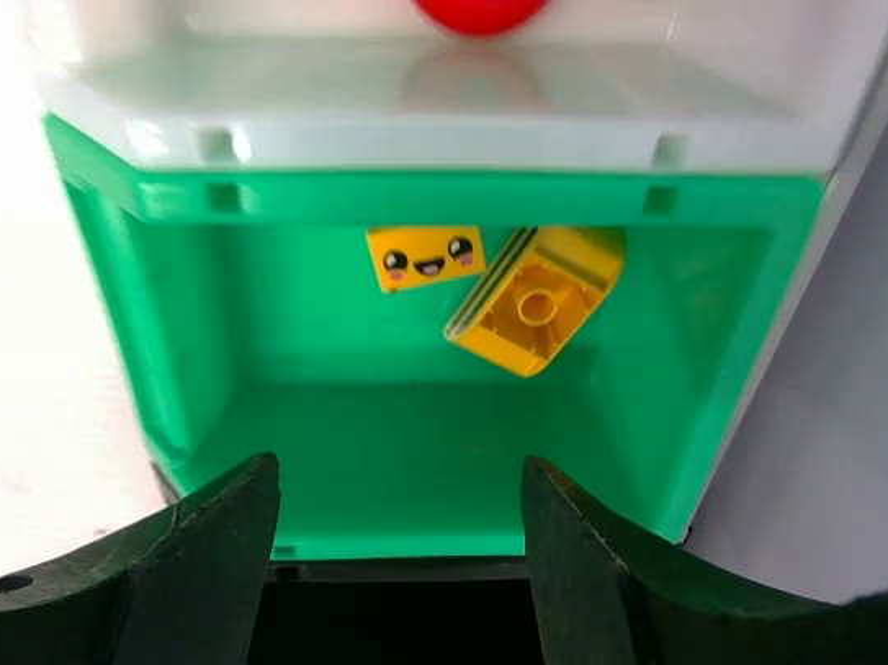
How far away is the yellow lego located at (555, 273) from the hand's fingertips?
Answer:
90 mm
